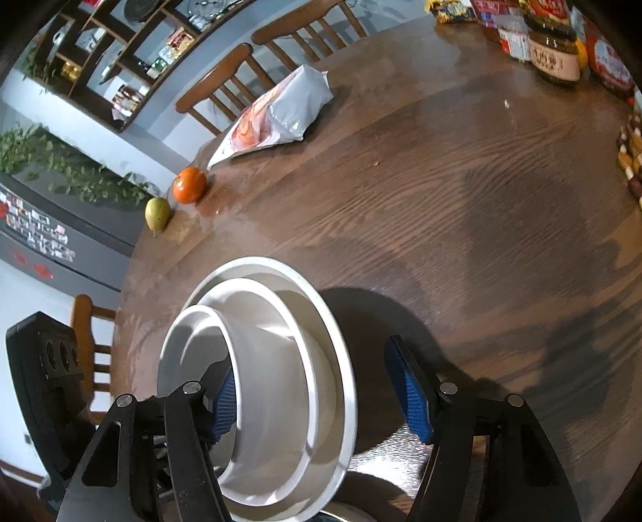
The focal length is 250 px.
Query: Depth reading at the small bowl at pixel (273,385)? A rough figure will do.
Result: 3 inches or so.
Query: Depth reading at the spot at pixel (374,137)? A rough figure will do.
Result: 7 inches or so.
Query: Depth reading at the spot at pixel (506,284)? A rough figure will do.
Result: 4 inches or so.
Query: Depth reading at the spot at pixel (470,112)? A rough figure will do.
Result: 6 inches or so.
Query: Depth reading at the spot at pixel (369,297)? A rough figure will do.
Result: 6 inches or so.
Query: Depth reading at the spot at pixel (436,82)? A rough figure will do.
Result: 7 inches or so.
